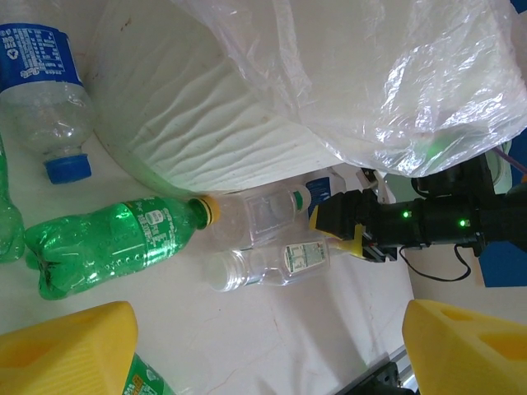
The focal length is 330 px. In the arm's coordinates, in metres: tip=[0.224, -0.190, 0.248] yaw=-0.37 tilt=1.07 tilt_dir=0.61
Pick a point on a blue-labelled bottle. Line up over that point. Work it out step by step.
Blue-labelled bottle: pixel (39, 65)
Spot straight below the gripper: (55, 320)
Offset right in the picture ≈ -0.058 m
Offset up in the picture ≈ 0.171 m
Picture right, in the arm's axes = (cos(yaw), sin(yaw)) = (cos(-0.37), sin(-0.37)) = (0.932, -0.362)
Picture up, in the arm's axes = (-sin(yaw), cos(yaw)) = (0.362, 0.932)
Move = offset right × picture right + offset up × picture up = -0.058 × (0.932, -0.362) + 0.171 × (0.362, 0.932) = (0.008, 0.180) m
Target = tip + move = (0.224, -0.190) + (0.008, 0.180) = (0.232, -0.010) m
Length of the move = √(0.008² + 0.180²) = 0.180 m
Already lined up (within 0.02 m)? 0.180 ≥ 0.02, so no
